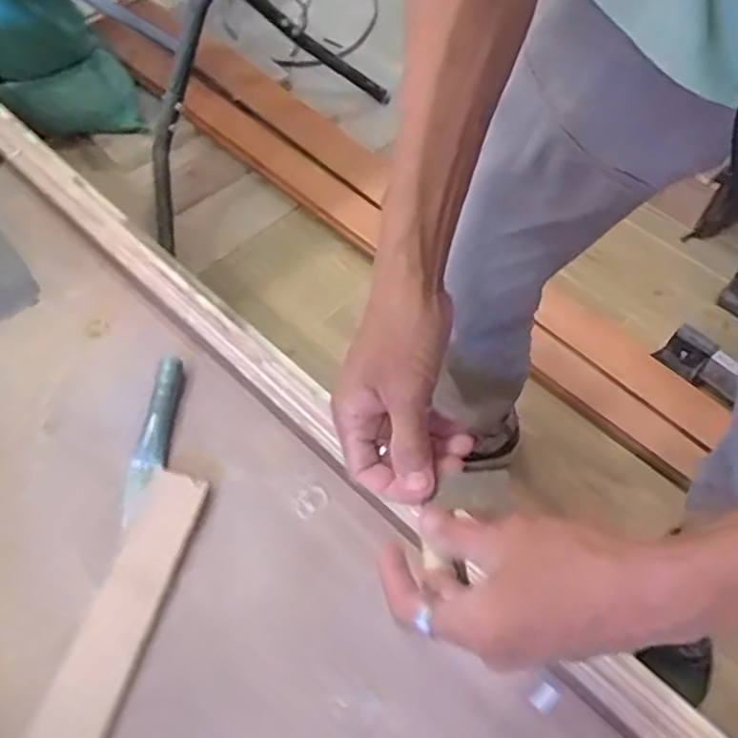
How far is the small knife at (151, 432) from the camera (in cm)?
70.1
